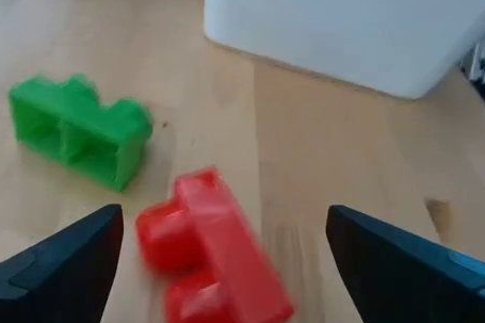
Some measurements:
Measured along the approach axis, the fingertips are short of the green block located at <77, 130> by 59 millimetres.
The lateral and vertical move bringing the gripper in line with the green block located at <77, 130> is 64 millimetres to the left and 16 millimetres up.
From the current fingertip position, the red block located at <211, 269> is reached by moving 4 millimetres to the left, 19 millimetres down and 3 millimetres forward.
